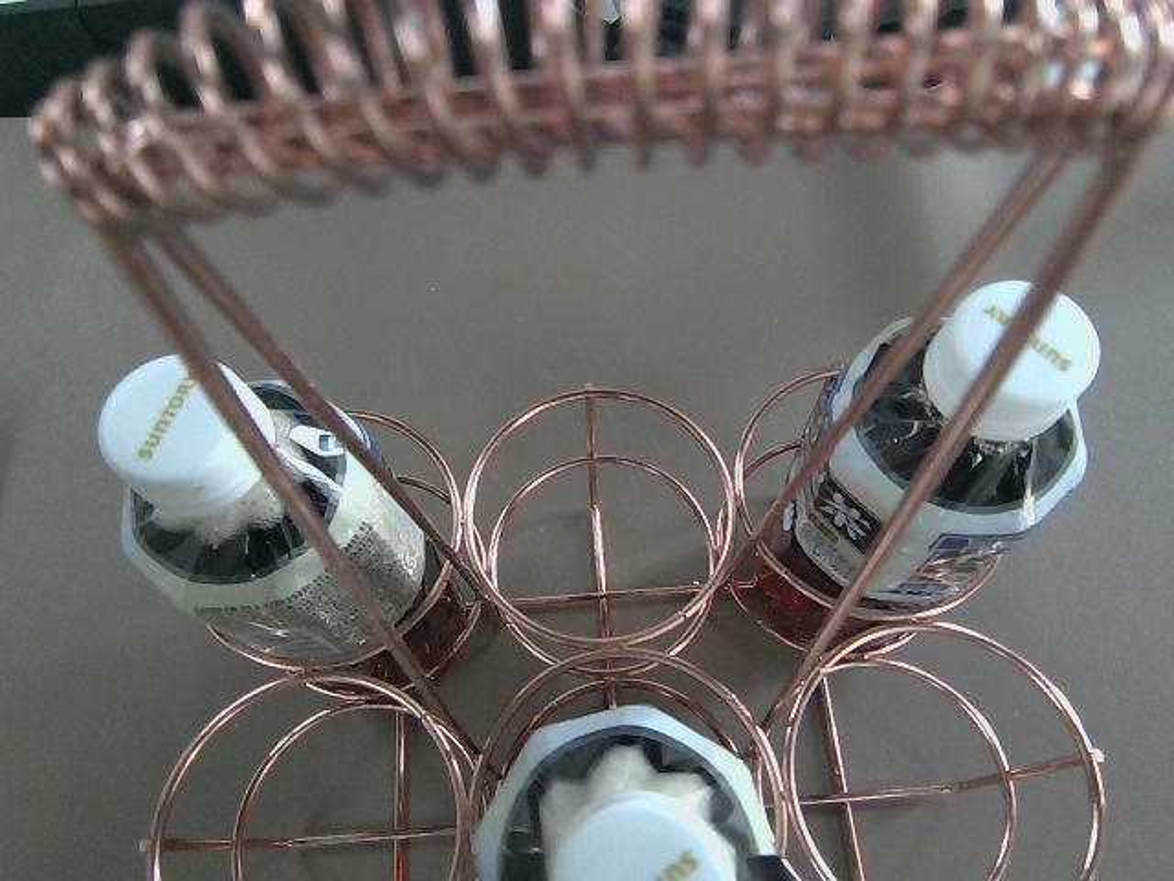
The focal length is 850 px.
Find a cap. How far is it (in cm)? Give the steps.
Location: (166, 439)
Edges: (122, 380), (214, 511)
Apparent size = √((214 − 122)² + (511 − 380)²) = 160 px
True size ≈ 3.3 cm
Distance from the camera = focal length × true size / apparent size = 850 × 3.3 / 160 = 17.5 cm
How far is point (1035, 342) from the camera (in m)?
0.179
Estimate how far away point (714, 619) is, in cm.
36.8
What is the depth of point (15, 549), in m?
0.390
